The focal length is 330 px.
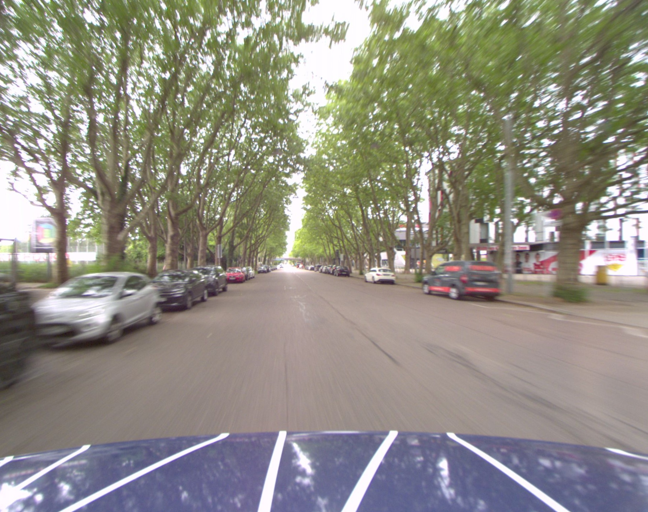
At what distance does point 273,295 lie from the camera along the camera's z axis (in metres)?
17.0

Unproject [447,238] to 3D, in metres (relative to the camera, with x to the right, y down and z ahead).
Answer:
(15.76, -2.19, 45.89)

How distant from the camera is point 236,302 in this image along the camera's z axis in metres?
14.5

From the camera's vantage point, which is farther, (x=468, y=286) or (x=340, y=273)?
(x=340, y=273)

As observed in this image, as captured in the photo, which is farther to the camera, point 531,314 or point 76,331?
point 531,314

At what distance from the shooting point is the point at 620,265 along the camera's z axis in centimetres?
4495

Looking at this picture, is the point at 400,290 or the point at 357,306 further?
the point at 400,290

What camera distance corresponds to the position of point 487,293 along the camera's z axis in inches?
580

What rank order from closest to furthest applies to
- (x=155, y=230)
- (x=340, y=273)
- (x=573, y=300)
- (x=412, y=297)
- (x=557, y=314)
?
(x=557, y=314), (x=573, y=300), (x=412, y=297), (x=155, y=230), (x=340, y=273)

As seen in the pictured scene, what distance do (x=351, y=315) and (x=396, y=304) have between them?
375 cm

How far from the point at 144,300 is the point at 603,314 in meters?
14.7

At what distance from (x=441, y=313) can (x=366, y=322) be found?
3307 millimetres

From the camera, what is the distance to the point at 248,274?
33745mm

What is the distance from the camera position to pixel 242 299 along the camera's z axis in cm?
1570

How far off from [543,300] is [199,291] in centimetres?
1413

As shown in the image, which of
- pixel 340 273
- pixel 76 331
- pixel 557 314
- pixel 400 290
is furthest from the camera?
pixel 340 273

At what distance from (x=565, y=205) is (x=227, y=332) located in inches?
535

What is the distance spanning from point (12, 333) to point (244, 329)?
5.17 meters

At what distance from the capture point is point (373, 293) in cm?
1898

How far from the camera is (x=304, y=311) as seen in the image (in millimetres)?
11292

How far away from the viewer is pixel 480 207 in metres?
42.6

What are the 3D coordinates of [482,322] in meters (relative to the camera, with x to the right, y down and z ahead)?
(4.45, 1.92, 10.07)

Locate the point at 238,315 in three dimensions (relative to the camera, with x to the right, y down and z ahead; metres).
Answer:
(-2.99, 2.04, 10.89)
